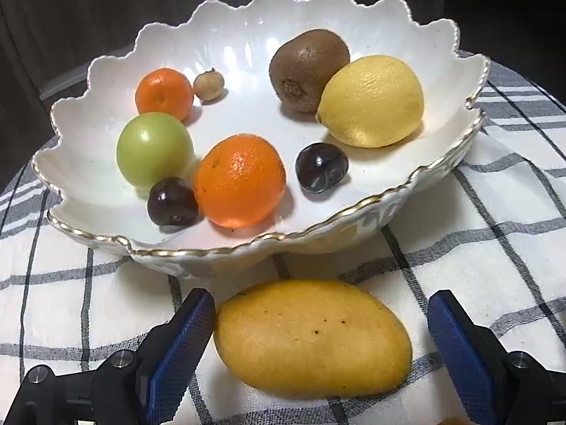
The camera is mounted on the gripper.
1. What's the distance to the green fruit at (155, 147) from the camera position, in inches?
The green fruit at (155, 147) sits about 6.2 inches away.
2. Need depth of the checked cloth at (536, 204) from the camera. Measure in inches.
Its depth is about 7.0 inches.
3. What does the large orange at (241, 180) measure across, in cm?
It measures about 4.4 centimeters.
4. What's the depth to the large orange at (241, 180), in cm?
14.4 centimeters.
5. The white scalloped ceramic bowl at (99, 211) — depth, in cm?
That's 14.2 centimeters.
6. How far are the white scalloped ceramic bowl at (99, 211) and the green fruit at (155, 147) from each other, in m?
Best guess: 0.046 meters.
